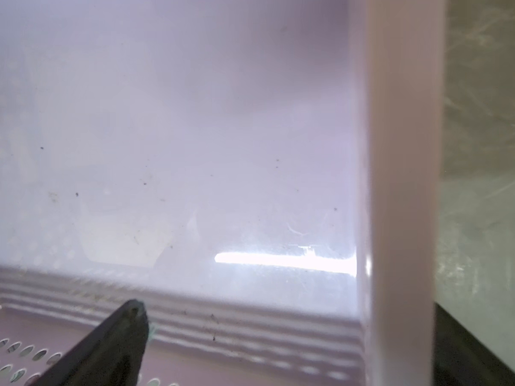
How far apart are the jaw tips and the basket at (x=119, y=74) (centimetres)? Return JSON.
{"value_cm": 14.6}
